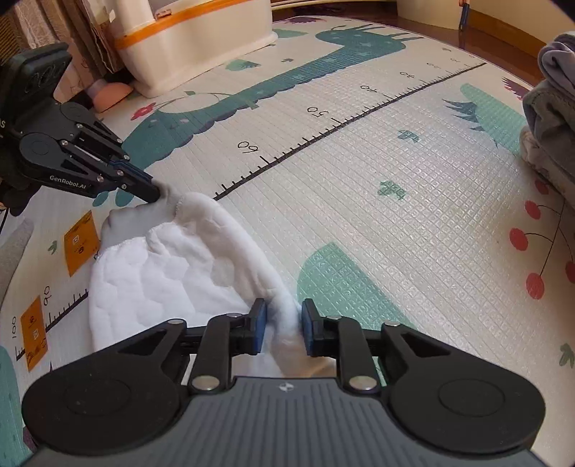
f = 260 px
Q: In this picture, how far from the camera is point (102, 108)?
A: About 20.4 inches.
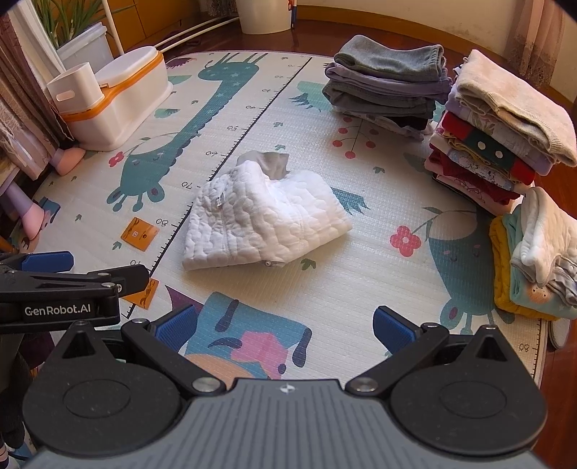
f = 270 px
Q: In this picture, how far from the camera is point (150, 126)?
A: About 27.3 inches.
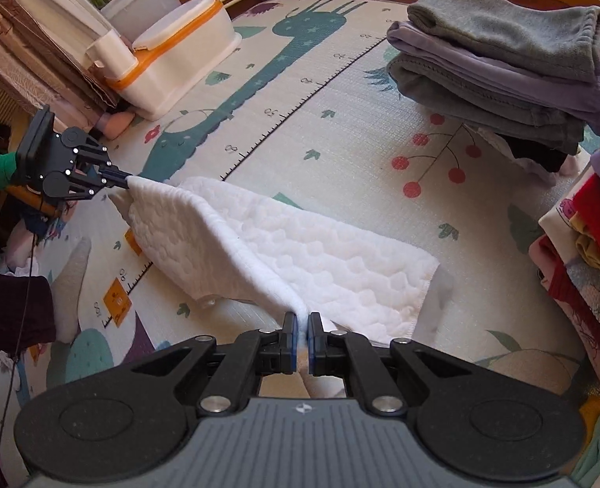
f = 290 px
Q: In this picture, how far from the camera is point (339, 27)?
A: About 22.8 inches.
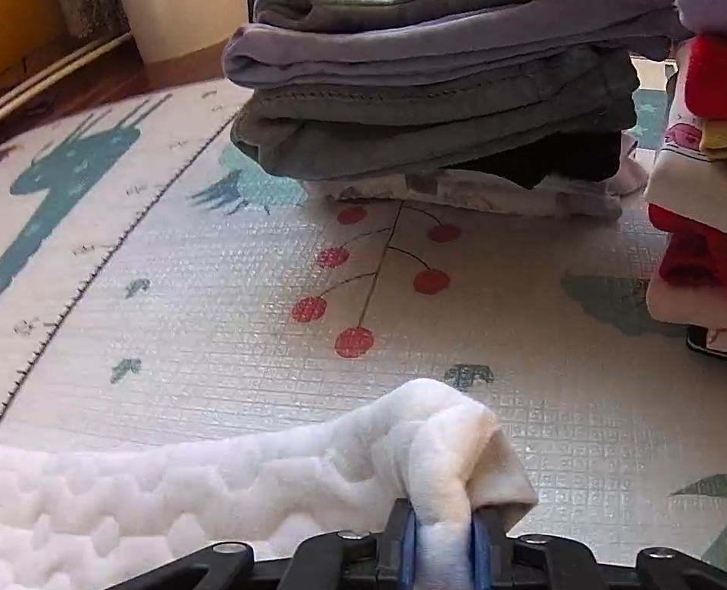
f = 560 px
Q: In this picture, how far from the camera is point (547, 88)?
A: About 11.6 inches.
